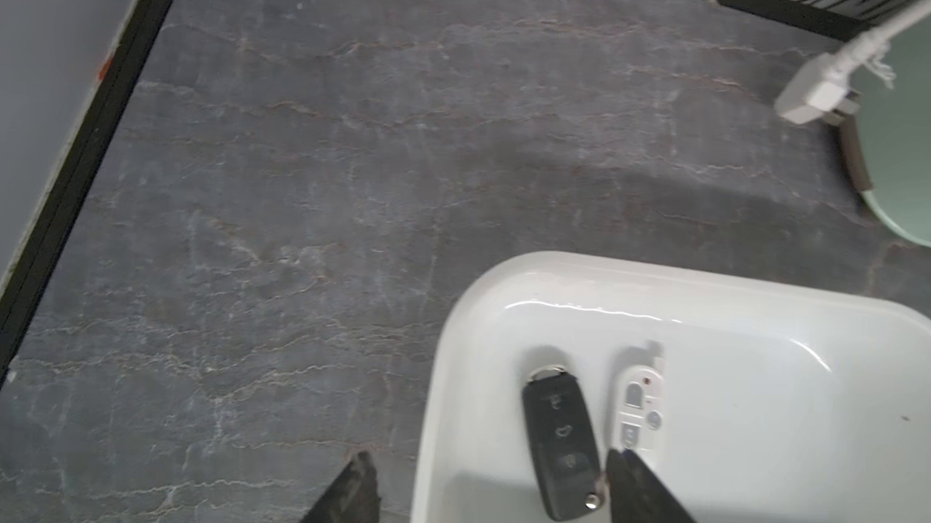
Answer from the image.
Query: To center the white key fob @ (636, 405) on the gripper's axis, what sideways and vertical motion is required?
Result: Right: 81mm, down: 95mm
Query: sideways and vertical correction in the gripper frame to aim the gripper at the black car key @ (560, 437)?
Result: Right: 35mm, down: 92mm
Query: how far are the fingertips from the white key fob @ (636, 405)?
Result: 161mm
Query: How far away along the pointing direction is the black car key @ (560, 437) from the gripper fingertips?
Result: 81mm
